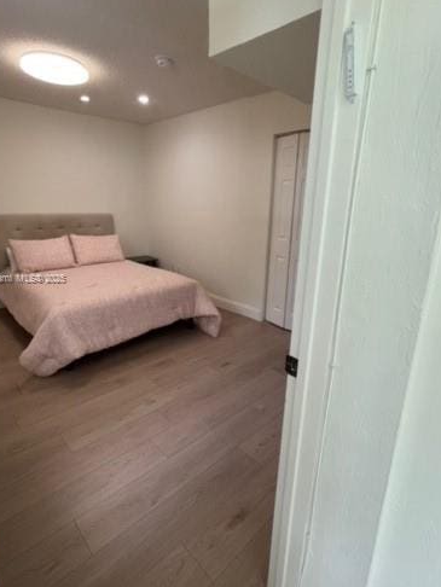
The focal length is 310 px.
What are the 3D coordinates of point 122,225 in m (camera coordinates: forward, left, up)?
(4.55, 1.47, 1.04)

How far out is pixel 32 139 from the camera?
3557 mm

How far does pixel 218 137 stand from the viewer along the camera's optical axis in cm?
356

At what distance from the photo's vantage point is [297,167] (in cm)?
300

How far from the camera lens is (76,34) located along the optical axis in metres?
2.03

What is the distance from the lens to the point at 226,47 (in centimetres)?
100

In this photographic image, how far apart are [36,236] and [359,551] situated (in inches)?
164

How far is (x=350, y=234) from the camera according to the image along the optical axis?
2.35ft

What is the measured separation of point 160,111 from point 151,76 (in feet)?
3.59

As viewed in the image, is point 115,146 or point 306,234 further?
point 115,146

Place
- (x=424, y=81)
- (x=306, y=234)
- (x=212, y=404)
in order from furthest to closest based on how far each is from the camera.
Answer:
(x=212, y=404) → (x=306, y=234) → (x=424, y=81)

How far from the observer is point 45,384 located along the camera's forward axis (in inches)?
91.4

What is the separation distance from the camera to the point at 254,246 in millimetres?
3518

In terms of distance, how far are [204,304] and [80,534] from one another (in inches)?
80.9

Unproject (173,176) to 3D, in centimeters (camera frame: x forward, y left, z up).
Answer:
(420, 66, 163)

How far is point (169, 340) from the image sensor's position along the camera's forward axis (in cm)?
308

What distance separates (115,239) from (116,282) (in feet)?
4.10

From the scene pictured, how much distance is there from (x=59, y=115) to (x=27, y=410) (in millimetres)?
3471

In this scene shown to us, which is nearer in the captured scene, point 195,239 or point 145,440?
point 145,440

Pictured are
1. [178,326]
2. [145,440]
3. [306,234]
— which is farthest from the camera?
[178,326]

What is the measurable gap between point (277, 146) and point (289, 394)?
2.90 m

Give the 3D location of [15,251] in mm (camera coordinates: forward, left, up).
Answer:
(3297, 2229, 462)

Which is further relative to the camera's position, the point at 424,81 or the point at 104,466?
the point at 104,466
